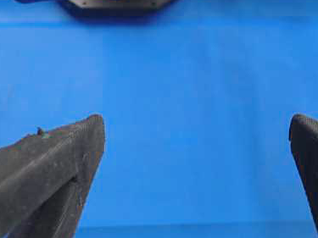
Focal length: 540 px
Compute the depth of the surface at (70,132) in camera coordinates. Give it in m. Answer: About 0.144 metres.
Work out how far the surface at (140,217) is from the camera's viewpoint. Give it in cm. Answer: About 46.2 centimetres.
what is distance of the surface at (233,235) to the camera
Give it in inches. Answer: About 17.9 inches.
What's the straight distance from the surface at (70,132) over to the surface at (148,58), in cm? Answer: About 45.1 centimetres.
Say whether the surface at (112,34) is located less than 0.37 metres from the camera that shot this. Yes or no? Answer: No.
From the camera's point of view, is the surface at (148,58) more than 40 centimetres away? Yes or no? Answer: Yes.
